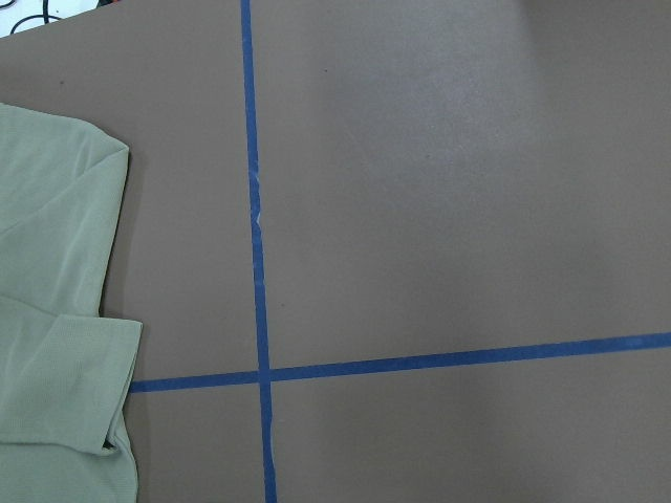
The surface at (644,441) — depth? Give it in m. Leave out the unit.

0.331

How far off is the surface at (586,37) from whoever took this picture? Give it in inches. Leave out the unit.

15.3

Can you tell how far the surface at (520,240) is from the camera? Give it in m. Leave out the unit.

0.374

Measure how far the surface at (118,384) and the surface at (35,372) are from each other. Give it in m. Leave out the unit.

0.095

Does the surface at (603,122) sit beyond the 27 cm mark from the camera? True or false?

True.

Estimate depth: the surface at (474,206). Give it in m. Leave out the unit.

0.387

